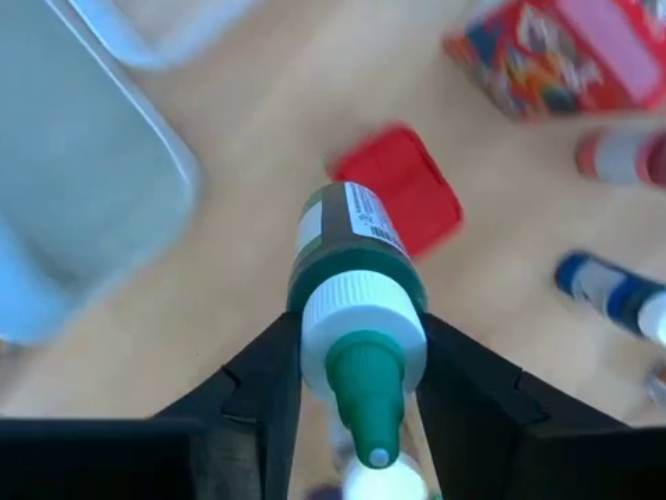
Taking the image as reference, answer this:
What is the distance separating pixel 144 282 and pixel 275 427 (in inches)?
10.84

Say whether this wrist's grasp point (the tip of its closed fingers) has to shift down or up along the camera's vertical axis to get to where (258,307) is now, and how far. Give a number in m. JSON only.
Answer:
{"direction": "down", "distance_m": 0.022}

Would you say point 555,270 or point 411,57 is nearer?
point 411,57

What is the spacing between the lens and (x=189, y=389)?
33.7cm

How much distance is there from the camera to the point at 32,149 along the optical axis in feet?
0.925

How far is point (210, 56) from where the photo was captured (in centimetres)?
28.1

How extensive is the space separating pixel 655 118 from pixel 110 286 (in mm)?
395

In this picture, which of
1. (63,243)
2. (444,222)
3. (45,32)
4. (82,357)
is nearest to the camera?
(444,222)

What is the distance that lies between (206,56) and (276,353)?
25.5 centimetres

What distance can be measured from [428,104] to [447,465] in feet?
0.850

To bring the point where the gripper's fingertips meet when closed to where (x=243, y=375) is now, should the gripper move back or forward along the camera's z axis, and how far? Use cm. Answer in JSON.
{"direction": "back", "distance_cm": 3.8}

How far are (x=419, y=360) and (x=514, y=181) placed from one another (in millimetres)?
260

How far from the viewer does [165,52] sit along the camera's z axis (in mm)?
277

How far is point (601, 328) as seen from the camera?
351 millimetres

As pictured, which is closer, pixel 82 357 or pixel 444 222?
pixel 444 222

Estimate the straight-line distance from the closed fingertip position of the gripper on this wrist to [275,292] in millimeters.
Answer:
219

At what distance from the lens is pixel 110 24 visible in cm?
25.1

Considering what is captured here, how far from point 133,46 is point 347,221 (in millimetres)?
206

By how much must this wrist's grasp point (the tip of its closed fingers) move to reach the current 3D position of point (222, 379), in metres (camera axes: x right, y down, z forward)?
(-0.023, 0.000, -0.040)

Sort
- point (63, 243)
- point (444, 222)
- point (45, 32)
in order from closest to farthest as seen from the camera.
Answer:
point (444, 222), point (45, 32), point (63, 243)

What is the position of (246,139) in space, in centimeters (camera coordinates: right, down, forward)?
(-5.8, -7.3, 29.6)

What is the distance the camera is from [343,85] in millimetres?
292

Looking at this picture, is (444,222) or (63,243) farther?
(63,243)

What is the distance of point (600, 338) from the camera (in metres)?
0.353

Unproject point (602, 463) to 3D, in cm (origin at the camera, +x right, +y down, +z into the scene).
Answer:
(2.7, 2.1, 4.5)

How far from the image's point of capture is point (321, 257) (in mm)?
102

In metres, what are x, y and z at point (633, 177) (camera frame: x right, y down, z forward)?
(0.176, -0.043, 0.269)
